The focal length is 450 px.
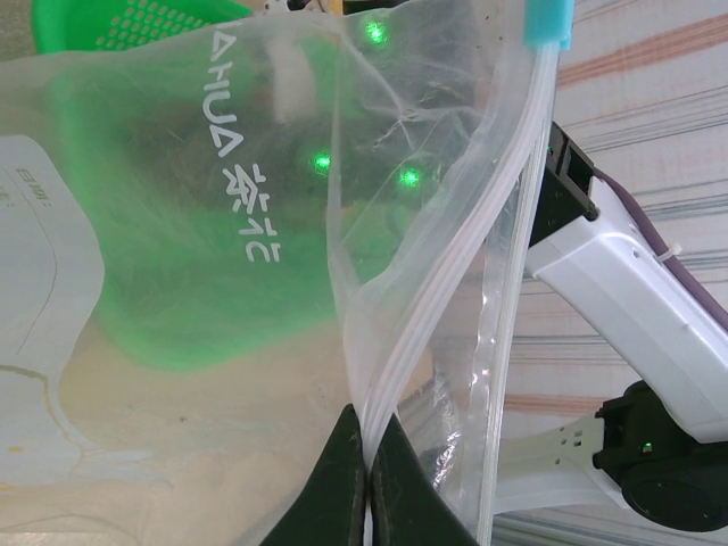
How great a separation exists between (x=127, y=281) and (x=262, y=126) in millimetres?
96

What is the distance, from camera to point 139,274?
0.208 metres

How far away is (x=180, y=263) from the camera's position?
0.209 m

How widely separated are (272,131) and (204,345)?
110mm

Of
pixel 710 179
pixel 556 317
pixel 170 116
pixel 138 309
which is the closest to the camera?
pixel 170 116

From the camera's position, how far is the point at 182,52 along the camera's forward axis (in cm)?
18.5

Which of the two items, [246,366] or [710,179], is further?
[710,179]

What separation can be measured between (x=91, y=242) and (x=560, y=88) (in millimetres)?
696

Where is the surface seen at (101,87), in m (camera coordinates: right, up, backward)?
(-0.108, 0.077, -0.185)

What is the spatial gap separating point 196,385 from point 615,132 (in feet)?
2.226

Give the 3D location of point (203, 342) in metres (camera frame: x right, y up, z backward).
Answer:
(-0.078, -0.036, -0.221)

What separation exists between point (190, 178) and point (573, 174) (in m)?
0.219

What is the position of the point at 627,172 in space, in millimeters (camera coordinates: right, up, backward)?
(395, 144, -648)

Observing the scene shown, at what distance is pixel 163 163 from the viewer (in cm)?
19.6

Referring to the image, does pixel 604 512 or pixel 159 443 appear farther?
pixel 604 512

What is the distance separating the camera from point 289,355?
228 millimetres

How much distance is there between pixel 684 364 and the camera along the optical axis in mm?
262

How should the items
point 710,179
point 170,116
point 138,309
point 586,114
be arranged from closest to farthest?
1. point 170,116
2. point 138,309
3. point 710,179
4. point 586,114

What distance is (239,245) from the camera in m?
0.207

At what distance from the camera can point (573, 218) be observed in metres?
0.247

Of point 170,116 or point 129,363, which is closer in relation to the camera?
point 170,116

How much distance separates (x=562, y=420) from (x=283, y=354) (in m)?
0.679

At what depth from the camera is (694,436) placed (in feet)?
0.941
